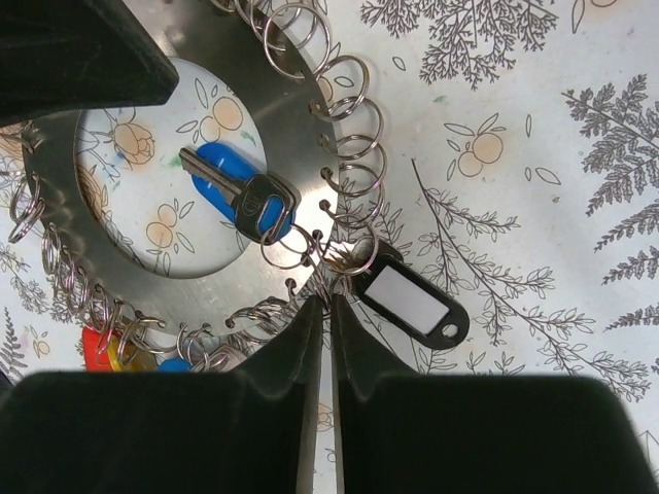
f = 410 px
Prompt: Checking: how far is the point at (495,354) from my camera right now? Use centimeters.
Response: 15.6 cm.

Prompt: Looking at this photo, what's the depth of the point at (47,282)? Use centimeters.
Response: 19.7 cm.

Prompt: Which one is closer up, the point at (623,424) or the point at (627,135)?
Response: The point at (623,424).

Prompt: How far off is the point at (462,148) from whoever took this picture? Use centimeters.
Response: 13.8 cm.

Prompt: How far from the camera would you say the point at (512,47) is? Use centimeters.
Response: 12.6 cm.

